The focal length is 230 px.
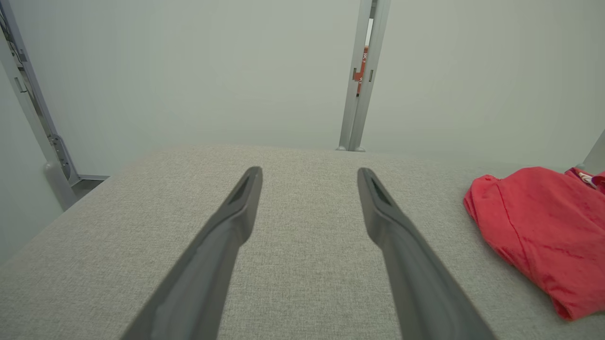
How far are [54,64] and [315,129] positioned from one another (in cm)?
83.6

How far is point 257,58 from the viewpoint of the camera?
677 mm

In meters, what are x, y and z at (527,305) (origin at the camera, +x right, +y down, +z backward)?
(0.216, 0.139, -0.207)

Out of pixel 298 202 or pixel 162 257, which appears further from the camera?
pixel 298 202

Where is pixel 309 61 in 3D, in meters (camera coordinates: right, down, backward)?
(0.022, -0.301, -0.684)

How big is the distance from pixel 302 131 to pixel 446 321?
0.75 metres

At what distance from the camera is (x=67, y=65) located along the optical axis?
2.183 ft

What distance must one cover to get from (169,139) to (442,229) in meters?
0.82

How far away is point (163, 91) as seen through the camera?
71.4cm

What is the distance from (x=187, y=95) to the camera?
721 mm

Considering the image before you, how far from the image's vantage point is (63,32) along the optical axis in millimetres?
623

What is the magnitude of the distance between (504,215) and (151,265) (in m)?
0.40

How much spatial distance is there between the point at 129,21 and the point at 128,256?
0.70 meters

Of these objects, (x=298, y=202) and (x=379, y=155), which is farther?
(x=379, y=155)

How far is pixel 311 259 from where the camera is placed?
238 mm

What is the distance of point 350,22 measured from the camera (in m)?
0.64

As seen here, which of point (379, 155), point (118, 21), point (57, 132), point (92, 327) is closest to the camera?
point (92, 327)

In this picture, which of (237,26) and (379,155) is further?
(237,26)

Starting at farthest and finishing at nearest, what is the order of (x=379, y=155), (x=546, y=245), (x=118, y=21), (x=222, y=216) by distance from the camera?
(x=118, y=21) → (x=379, y=155) → (x=546, y=245) → (x=222, y=216)

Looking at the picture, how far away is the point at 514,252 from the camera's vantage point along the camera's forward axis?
0.755 feet

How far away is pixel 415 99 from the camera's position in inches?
29.19

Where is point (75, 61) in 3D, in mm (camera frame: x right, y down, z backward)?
(-687, -305, -662)

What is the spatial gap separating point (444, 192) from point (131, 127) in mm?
917
